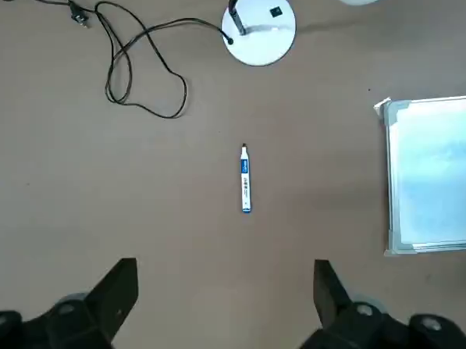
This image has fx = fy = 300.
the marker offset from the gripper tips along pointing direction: 0.445 m
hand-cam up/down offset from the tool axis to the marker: Up: 0.011 m
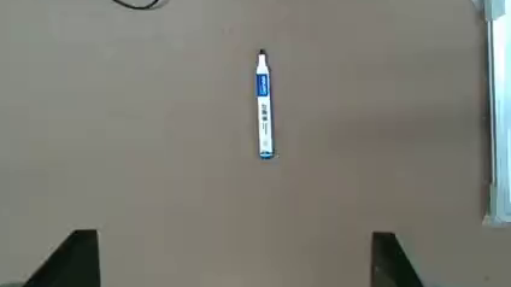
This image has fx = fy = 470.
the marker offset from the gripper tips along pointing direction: 0.429 m
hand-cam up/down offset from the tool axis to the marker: Up: 0.013 m
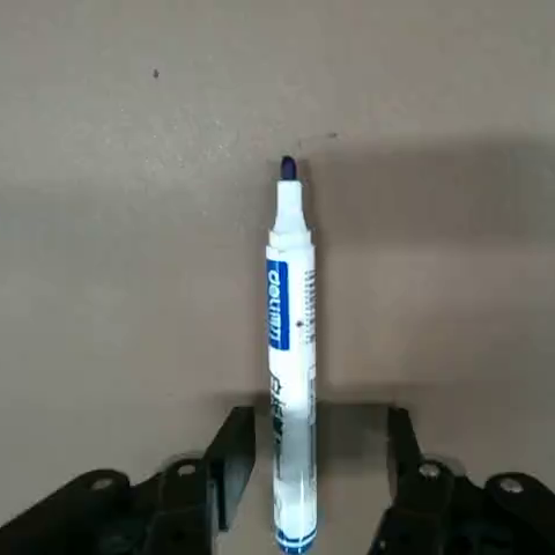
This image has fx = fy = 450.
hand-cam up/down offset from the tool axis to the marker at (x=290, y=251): Up: 0.063 m
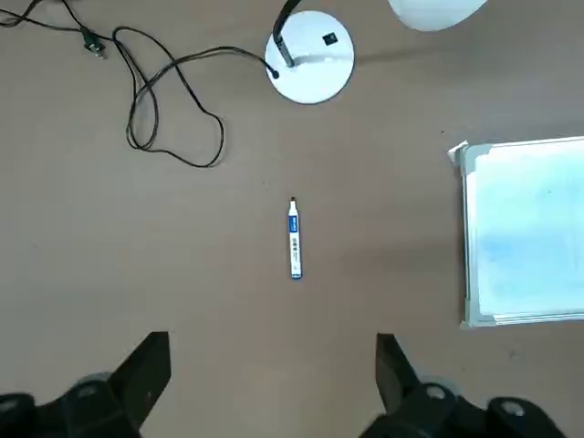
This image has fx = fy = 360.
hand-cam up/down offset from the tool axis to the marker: Up: 0.012 m
